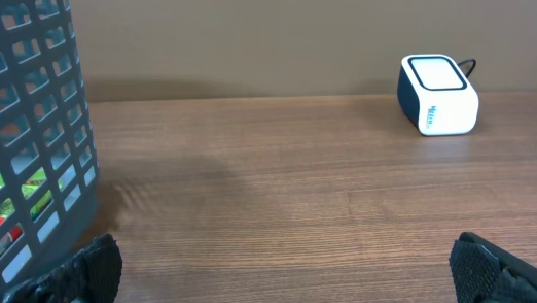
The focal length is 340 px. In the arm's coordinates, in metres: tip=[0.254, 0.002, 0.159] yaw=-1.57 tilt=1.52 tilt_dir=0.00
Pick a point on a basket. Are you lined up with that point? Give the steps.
Basket: pixel (27, 157)
Spot straight below the gripper: below the picture
Offset right in the picture ≈ -0.194 m
Offset up in the picture ≈ 0.139 m
Picture right, in the arm's axes = (cos(yaw), sin(yaw)) = (cos(-1.57), sin(-1.57)) = (0.001, -1.000)
Picture up, in the arm's axes = (-sin(yaw), cos(yaw)) = (1.000, 0.001)
Move = offset right × picture right + offset up × picture up = -0.194 × (0.001, -1.000) + 0.139 × (1.000, 0.001) = (0.139, 0.194) m
Target = tip + move = (0.254, 0.002) + (0.139, 0.194) = (0.393, 0.196) m
Distance to move = √(0.139² + 0.194²) = 0.239 m
Lined up (within 0.02 m)? 0.239 ≥ 0.02, so no
